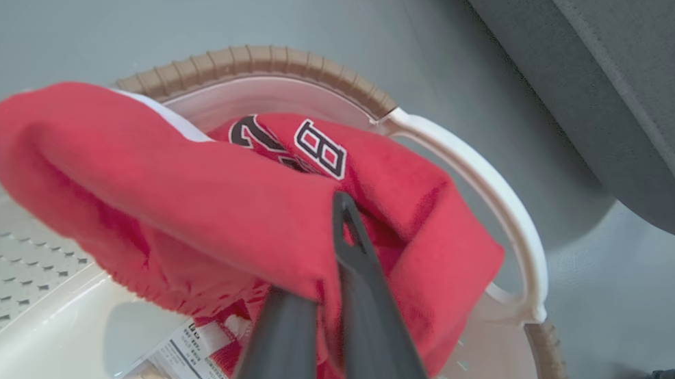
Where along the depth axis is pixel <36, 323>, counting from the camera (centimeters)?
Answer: 20.5 centimeters.
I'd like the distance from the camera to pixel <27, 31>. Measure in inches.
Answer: Roughly 9.7 inches from the viewpoint.
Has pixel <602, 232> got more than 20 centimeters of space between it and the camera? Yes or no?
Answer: Yes.
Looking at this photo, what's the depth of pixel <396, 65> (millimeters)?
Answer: About 364 millimeters.
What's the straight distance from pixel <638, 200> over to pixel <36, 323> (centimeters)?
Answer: Around 49.3 centimeters, point to point.
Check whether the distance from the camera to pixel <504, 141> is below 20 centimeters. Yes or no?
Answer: No.
